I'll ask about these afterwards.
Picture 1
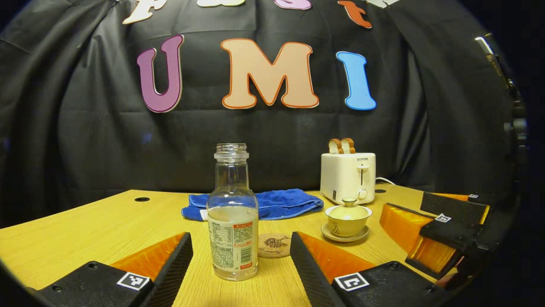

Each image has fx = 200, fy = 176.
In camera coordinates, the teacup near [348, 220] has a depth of 28.1 centimetres.
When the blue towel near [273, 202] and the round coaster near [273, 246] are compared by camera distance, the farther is the blue towel.
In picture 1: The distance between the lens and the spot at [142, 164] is 60.8 centimetres.
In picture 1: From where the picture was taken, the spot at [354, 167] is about 49.5 centimetres away.
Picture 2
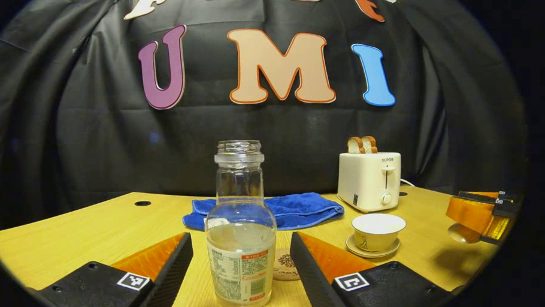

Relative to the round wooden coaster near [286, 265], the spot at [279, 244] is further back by 6.9 centimetres.
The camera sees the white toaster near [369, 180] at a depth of 42.7 centimetres.
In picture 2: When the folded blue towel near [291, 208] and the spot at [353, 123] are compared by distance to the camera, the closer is the folded blue towel near [291, 208].
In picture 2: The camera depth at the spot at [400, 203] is 45.5 centimetres.
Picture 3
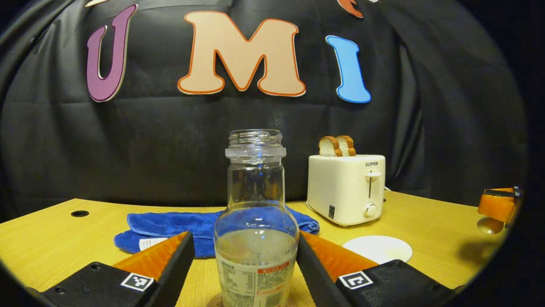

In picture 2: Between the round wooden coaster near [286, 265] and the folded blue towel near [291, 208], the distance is 18.8 centimetres.
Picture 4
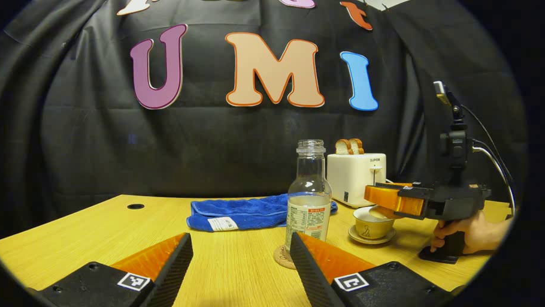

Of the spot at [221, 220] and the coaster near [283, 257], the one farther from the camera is the spot at [221, 220].
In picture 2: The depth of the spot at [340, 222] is 37.9 centimetres.
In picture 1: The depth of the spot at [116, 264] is 5.8 centimetres.
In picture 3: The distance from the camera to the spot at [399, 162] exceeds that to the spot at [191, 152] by 25.1 centimetres.
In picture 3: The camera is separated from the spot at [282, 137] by 51.8 centimetres.
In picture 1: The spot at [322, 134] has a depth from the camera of 70.9 centimetres.
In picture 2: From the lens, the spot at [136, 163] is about 56.6 centimetres away.
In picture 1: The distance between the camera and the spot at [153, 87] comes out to 59.0 centimetres.
